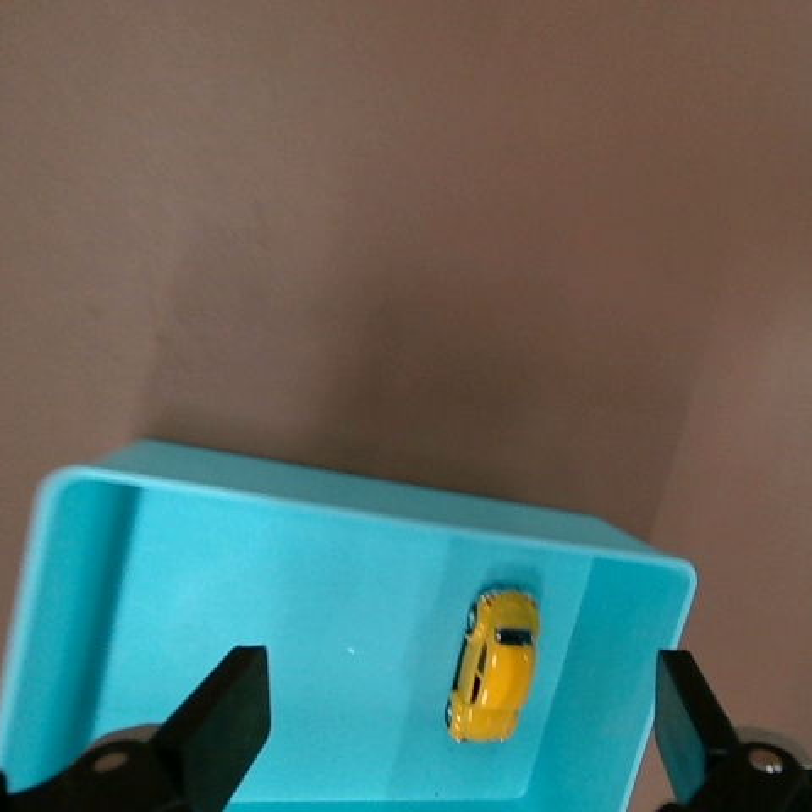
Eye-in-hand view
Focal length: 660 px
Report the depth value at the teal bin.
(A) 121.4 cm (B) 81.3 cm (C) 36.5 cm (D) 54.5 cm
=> C
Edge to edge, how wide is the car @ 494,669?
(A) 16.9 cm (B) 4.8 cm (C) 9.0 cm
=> B
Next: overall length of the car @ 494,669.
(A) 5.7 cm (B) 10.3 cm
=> B
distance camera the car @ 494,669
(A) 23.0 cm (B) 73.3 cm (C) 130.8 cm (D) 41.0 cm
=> D
